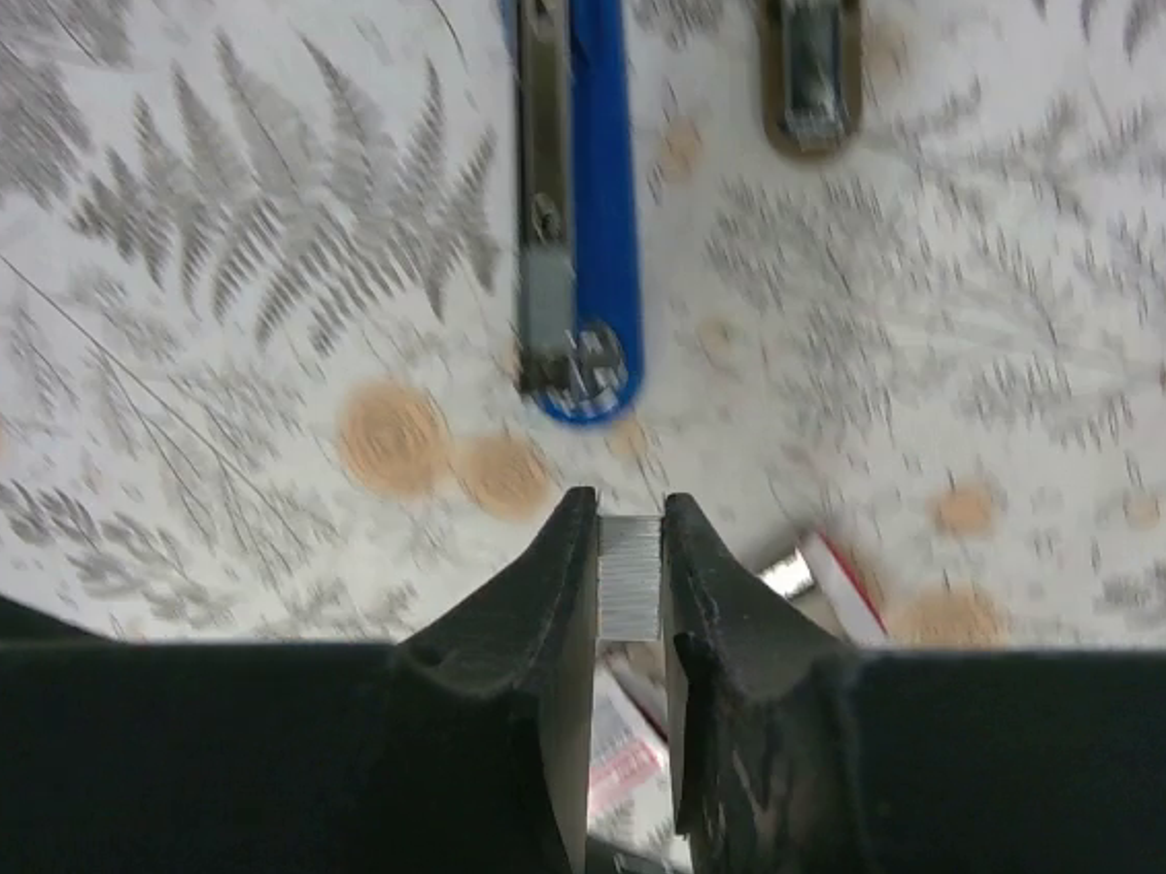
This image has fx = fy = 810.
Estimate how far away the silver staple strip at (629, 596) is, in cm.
16.7
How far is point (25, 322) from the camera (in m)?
0.288
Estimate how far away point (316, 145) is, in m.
0.256
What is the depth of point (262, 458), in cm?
28.0
